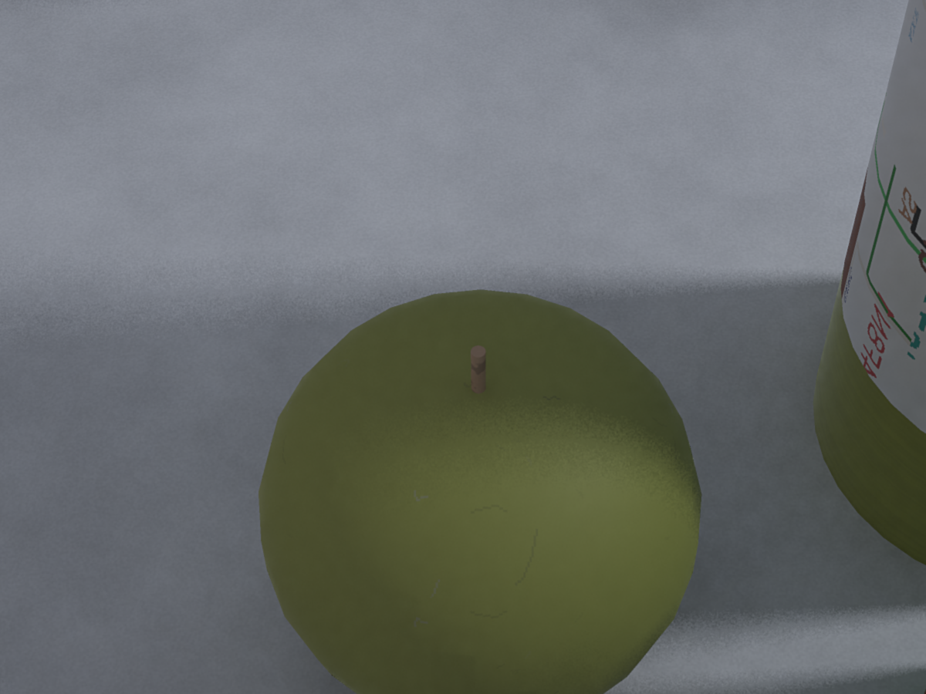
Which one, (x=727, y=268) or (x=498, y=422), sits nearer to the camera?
(x=498, y=422)

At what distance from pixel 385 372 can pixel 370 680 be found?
5.4cm

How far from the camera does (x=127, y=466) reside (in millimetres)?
383

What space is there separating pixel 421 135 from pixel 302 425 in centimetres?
15.2

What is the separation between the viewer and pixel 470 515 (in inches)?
11.41

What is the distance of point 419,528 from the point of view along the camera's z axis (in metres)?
0.291

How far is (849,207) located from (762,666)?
0.425ft

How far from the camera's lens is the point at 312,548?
301 mm

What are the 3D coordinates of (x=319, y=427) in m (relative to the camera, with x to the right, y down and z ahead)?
(-0.025, 0.014, 0.306)

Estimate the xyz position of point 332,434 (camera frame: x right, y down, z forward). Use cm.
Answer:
(-2.3, 1.5, 30.2)

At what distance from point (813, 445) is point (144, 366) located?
0.500 ft

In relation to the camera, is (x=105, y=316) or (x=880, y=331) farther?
(x=105, y=316)

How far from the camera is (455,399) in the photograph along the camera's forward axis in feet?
0.978

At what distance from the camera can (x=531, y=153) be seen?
44.0cm

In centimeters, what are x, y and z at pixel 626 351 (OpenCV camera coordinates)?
(3.0, 0.1, 32.1)

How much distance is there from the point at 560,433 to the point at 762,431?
10.3 centimetres

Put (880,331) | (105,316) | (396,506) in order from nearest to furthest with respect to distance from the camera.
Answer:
(396,506) → (880,331) → (105,316)

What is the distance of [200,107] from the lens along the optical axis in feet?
1.482

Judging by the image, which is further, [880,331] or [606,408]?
[880,331]

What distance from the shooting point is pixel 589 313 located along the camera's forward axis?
408mm

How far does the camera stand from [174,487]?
379 millimetres

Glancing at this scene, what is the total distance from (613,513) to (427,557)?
33mm

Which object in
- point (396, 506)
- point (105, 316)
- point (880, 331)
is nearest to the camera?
point (396, 506)
